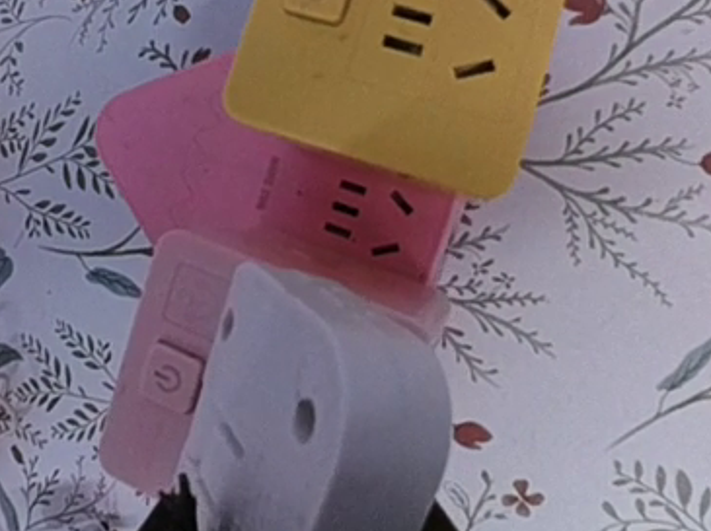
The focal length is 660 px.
If a sheet slid horizontally across the camera's lens and covered the white plug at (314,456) before the pink socket block at (193,170), which side did it come in from, left or right? -> right
For a viewer looking at a mirror reflection of this photo, which item sits on the left-hand side, the pink socket block at (193,170) or the white plug? -> the white plug
